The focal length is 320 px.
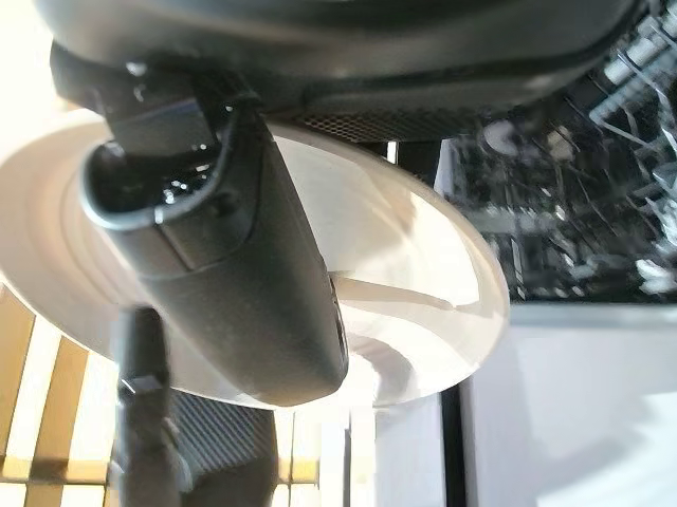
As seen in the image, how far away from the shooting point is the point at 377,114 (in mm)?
63

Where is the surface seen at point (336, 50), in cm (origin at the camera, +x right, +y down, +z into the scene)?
(0.0, -3.1, 4.6)

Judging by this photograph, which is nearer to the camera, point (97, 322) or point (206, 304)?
point (206, 304)

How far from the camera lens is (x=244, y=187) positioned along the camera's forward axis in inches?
2.15

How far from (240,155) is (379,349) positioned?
14.1 centimetres

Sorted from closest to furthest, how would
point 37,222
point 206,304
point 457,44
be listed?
point 457,44
point 206,304
point 37,222

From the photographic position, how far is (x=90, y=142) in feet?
0.323

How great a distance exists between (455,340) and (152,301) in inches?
5.29

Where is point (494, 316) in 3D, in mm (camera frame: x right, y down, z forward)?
(67, 22, 136)

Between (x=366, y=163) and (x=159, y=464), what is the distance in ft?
0.360

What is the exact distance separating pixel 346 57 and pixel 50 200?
136 mm

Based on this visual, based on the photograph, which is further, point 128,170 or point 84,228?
point 84,228

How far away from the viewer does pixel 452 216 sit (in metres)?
0.097

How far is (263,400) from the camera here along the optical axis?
9.1 cm

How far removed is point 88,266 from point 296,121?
14.0 cm

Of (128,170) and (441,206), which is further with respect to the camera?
(441,206)

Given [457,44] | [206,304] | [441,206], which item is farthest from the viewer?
[441,206]

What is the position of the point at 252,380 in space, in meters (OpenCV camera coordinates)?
(-0.022, 0.030, 0.082)

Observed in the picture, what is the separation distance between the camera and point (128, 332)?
0.128m

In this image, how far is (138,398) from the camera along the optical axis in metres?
0.111

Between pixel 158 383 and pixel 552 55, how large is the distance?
0.454 feet

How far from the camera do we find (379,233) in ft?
0.392

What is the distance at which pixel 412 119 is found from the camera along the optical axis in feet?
0.208
